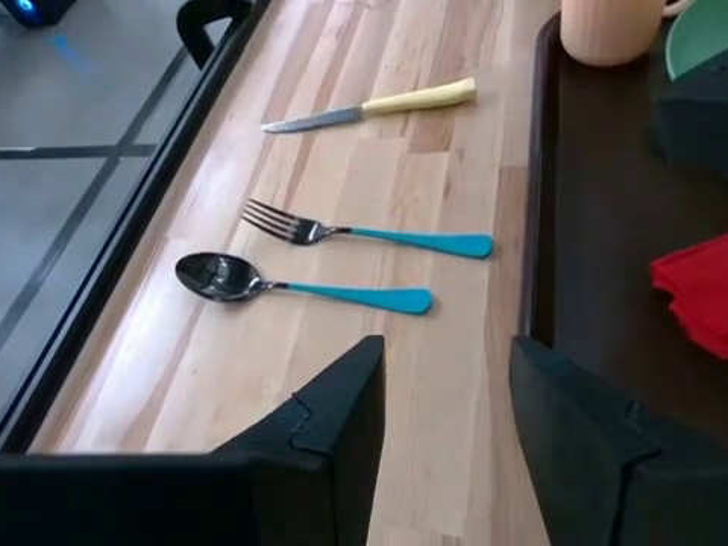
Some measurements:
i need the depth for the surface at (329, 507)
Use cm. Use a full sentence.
The range from the camera to the surface at (329, 507) is 6.1 cm.

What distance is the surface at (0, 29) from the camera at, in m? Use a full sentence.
The camera sees the surface at (0, 29) at a depth of 3.157 m.

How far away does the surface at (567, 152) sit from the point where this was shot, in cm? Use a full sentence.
In this image, the depth of the surface at (567, 152) is roughly 37.9 cm.

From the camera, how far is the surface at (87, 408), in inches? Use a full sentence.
From where the picture was taken, the surface at (87, 408) is about 14.7 in away.

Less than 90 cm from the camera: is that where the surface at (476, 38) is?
Yep.

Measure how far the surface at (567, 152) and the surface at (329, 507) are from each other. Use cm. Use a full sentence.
In the real scene, the surface at (567, 152) and the surface at (329, 507) are separated by 38.0 cm, point to point.

